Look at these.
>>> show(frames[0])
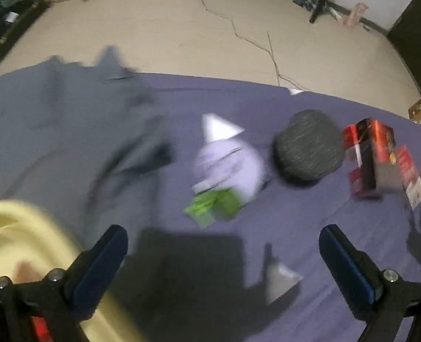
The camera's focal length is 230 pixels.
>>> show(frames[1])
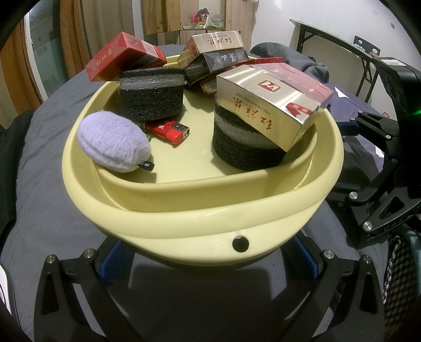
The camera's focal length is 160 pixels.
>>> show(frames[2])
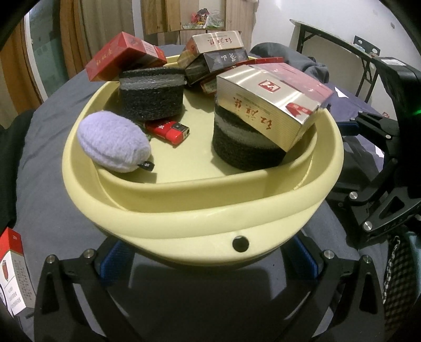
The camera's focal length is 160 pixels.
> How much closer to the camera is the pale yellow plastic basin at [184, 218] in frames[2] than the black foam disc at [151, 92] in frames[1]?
5.1 centimeters
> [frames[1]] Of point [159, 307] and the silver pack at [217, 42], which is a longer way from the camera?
the silver pack at [217, 42]
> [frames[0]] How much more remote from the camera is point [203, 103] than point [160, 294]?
6.9 centimeters
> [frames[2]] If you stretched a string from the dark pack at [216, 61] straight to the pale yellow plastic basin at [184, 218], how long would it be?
14.1 centimeters
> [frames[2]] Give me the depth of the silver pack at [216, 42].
11.8 centimeters
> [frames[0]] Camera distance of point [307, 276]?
18.8 centimeters
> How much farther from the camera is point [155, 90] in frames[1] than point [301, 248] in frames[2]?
3.7 centimeters
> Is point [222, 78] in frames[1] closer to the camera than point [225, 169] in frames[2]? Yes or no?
yes
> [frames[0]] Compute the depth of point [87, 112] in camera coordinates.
15.9 centimeters
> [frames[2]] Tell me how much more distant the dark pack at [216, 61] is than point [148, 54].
2.1 centimeters
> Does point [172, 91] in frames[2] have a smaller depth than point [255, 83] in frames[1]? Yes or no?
no
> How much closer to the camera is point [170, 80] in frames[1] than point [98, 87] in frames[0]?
5.2 centimeters
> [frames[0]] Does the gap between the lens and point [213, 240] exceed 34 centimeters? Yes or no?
no
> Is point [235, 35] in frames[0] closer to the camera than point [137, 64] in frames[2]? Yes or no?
no
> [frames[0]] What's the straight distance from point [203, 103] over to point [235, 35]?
103.7 centimeters
